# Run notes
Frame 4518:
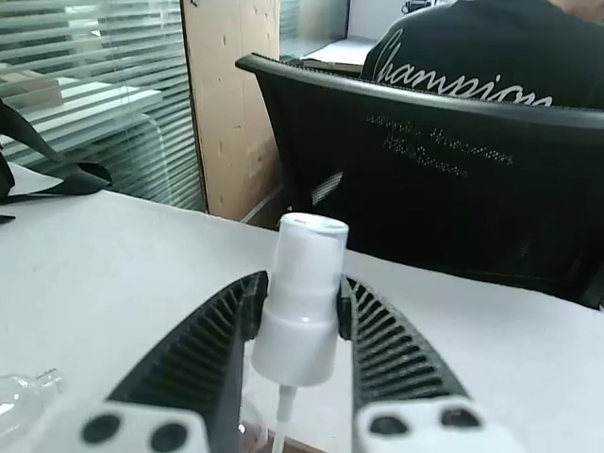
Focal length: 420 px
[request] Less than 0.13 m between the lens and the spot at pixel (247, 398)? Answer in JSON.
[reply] {"result": false}
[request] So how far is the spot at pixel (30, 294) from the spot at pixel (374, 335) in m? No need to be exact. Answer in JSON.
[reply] {"result_m": 0.42}
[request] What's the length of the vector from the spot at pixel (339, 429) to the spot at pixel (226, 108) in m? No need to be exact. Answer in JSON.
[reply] {"result_m": 1.08}
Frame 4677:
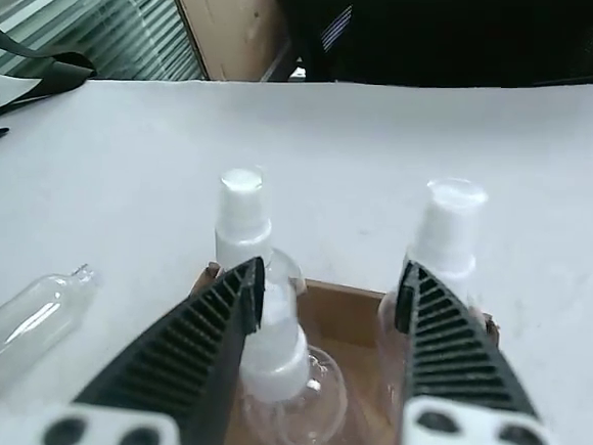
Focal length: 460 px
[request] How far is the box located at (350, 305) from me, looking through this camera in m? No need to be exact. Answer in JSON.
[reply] {"result_m": 0.25}
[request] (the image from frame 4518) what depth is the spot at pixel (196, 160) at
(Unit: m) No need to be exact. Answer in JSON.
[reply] {"result_m": 1.26}
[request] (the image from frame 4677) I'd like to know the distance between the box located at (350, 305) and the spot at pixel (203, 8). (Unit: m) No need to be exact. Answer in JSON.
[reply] {"result_m": 1.10}
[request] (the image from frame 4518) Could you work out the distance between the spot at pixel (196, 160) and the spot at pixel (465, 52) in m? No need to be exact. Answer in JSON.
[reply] {"result_m": 0.87}
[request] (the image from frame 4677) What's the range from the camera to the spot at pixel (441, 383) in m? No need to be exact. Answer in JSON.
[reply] {"result_m": 0.09}
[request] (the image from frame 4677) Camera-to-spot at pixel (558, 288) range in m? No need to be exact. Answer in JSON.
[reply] {"result_m": 0.27}
